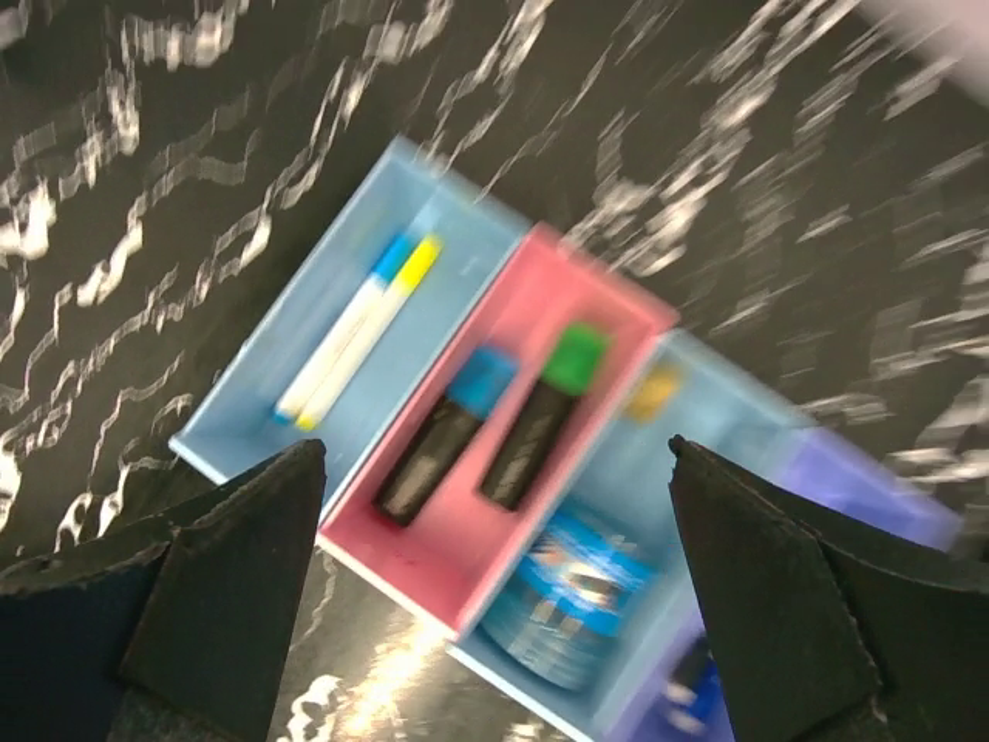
How big is the sideways gap from the hand to the blue-capped white marker near (399, 248), and which way? Give it in inches. Answer in a sentence.
The off-center distance of the blue-capped white marker near (399, 248) from the gripper centerline is 2.1 inches to the left.

Must the jaws be moved left so they line up with the pink bin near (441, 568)? (Y/N)
Y

How far must you still advance to be level with the pink bin? Give it in inches. Answer in a sentence.
Along the tool axis, the pink bin sits beyond the tool tip by 1.9 inches.

find the forward offset of the blue-capped white marker near (399, 248) from the fingertips along the gripper's pointing direction
Give it in inches. Answer in a sentence.
Along the tool axis, the blue-capped white marker near (399, 248) sits beyond the tool tip by 7.4 inches.

